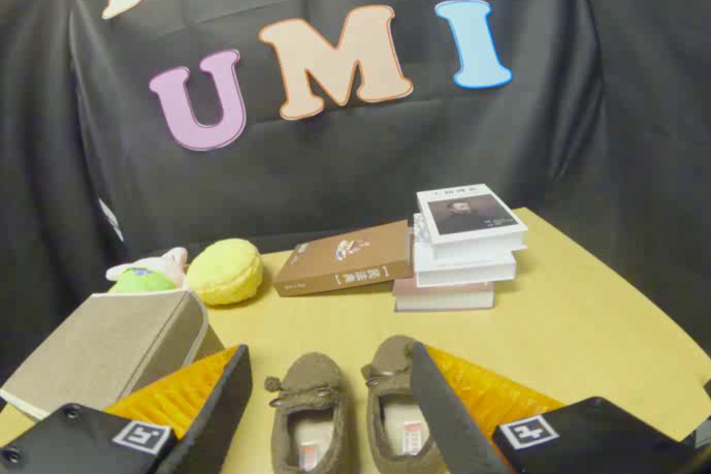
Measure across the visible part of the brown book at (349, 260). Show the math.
Actual span ≈ 28.1 cm
Edge pixels: (274, 278), (410, 247)
Span in the image = √((410 − 274)² + (278 − 247)²) = 139 px
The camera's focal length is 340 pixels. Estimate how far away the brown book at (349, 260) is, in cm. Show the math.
Distance from the camera = focal length × actual span ÷ span in the image = 340 × 28.1 ÷ 139 = 68.7 cm
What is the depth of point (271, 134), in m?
0.954
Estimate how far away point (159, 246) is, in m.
1.094
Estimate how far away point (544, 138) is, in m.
0.842
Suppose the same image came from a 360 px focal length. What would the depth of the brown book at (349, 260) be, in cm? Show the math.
Distance from the camera = focal length × actual span ÷ span in the image = 360 × 28.1 ÷ 139 = 72.8 cm
